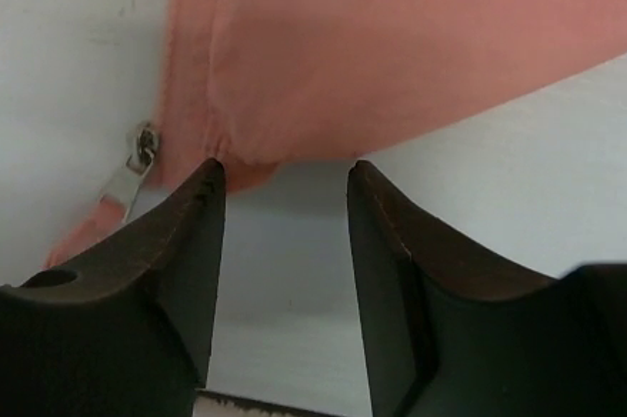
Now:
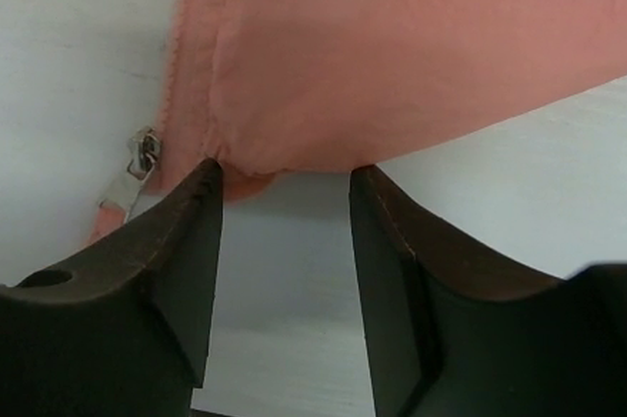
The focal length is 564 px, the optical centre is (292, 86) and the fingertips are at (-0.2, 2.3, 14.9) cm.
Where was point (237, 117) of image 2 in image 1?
[236, 108]
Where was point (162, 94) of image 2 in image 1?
[158, 88]
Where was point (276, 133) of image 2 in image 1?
[276, 123]
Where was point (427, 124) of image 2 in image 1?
[425, 110]
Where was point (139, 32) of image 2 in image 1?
[133, 22]
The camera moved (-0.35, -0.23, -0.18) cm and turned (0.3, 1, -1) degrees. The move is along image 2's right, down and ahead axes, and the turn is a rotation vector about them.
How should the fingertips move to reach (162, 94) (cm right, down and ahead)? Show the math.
In image 1: (158, 88)
Lens distortion: small
With the camera's turn undone = (158, 88) rotated by (-0.3, -1, 1) degrees = (148, 89)
Shift in x = 148 - 162 = -14 px
Pixels from centre = 148 - 292 = -144 px
Depth = (focal length * move right - pixels from centre * move ahead) / shift = (564 * (-0.35) - (-144) * (-0.18)) / (-14) = (-197.4 - 25.92) / (-14) = -223.32 / (-14) = 16.0 cm
Right of the camera = (x - centre x) * depth / focal length = (162 - 292) * 16.0 / 564 = -3.7 cm
Down from the camera = (y - centre y) * depth / focal length = (94 - 86) * 16.0 / 564 = 0.2 cm
Offset = (right, down, depth) - fingertips = (-3.7, 0.2, 16.0) - (-0.2, 2.3, 14.9) = (-3.5, -2.1, 1.1) cm
Between the fingers? no
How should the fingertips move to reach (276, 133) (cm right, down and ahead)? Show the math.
In image 1: (276, 123)
Lens distortion: small, but the point shifts too little to triangulate reliably
Estimated depth: about 14.7 cm
Right of the camera = (x - centre x) * depth / focal length = (276 - 292) * 14.7 / 564 = -0.4 cm
Down from the camera = (y - centre y) * depth / focal length = (133 - 86) * 14.7 / 564 = 1.2 cm
Offset = (right, down, depth) - fingertips = (-0.4, 1.2, 14.7) - (-0.2, 2.3, 14.9) = (-0.2, -1.1, -0.2) cm
Between the fingers? maybe
